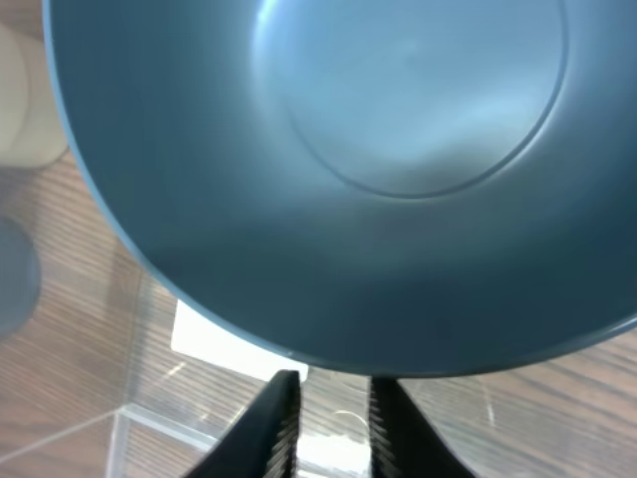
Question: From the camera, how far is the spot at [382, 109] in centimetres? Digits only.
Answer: 14.9

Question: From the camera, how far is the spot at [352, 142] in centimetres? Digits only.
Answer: 15.2

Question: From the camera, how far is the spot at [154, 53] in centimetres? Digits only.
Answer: 13.6

